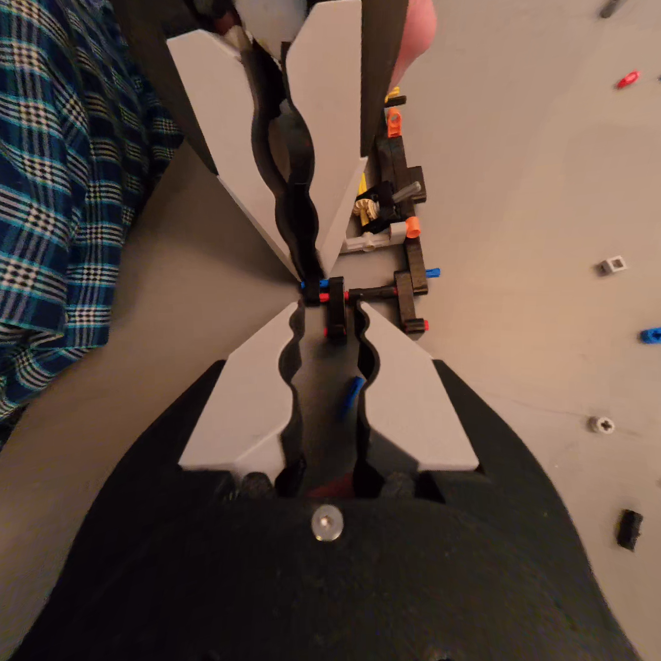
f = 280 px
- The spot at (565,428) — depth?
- About 135 millimetres.
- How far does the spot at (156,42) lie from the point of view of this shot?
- About 91 millimetres.
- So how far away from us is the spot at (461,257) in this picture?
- About 160 millimetres.
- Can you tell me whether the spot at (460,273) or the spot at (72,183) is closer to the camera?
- The spot at (72,183).
